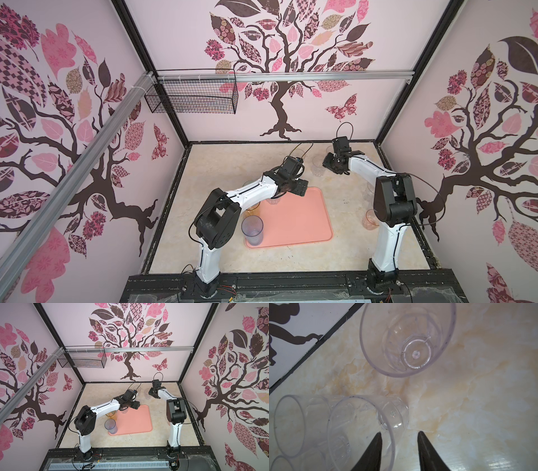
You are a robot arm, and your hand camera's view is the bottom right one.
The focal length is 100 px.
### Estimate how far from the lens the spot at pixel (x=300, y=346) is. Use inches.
10.2 inches

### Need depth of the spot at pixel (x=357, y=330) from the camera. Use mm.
200 millimeters

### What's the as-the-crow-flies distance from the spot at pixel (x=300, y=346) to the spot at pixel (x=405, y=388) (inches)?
13.4 inches

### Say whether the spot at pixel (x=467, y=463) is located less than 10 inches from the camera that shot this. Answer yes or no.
yes

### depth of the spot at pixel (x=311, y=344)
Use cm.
26.6 centimeters

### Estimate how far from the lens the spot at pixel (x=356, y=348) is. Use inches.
8.0 inches

